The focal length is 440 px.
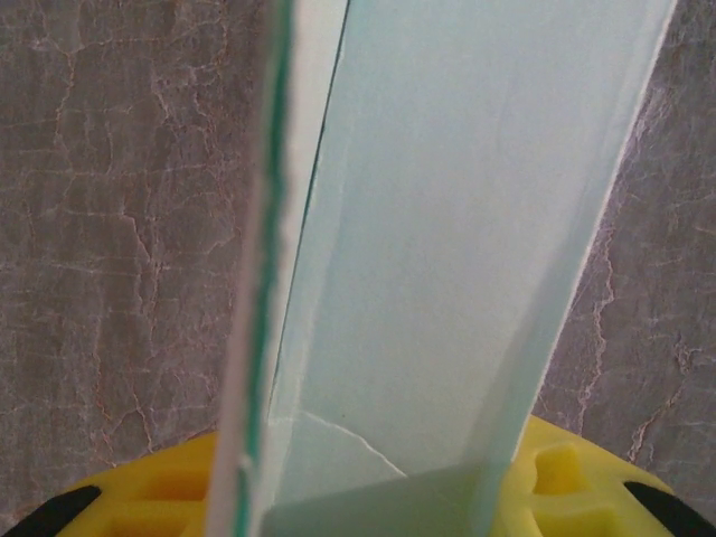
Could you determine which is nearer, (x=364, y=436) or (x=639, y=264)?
(x=364, y=436)

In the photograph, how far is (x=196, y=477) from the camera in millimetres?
70

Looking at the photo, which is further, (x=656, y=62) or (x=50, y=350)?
(x=50, y=350)

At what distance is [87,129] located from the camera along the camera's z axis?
156mm

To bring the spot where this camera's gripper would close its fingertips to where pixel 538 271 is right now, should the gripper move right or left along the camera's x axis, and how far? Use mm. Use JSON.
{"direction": "right", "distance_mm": 24}

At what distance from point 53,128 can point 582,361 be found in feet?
0.704

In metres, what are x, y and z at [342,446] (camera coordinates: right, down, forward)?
(-0.001, 0.025, 0.061)

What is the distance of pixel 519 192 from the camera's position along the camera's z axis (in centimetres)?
5.6

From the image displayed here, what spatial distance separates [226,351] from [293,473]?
0.115 metres

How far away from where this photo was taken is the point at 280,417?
0.199 feet

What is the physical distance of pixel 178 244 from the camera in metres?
0.163

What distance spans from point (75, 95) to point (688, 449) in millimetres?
268

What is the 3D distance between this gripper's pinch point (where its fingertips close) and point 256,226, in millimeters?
92

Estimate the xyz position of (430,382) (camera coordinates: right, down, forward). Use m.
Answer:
(0.011, 0.015, 0.060)

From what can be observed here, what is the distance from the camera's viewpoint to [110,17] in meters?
0.150

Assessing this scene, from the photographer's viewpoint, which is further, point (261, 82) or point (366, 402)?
point (261, 82)

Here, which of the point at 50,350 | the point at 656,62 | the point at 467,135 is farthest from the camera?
the point at 50,350

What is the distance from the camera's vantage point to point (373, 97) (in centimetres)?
5.2

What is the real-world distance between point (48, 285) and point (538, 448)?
0.176 meters

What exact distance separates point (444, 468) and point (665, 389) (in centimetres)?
15.2

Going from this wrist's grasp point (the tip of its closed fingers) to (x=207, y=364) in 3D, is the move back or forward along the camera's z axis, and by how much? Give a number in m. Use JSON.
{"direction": "forward", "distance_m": 0.078}

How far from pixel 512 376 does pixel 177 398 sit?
5.89 inches

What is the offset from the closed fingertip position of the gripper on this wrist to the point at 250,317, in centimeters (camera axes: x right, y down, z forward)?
(-4.0, -1.7, 7.2)

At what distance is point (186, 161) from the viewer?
158 millimetres

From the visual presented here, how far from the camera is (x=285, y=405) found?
60mm

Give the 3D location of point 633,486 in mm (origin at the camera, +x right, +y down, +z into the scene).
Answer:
(39, 30, 60)

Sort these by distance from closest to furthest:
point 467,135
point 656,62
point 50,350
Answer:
point 467,135 < point 656,62 < point 50,350
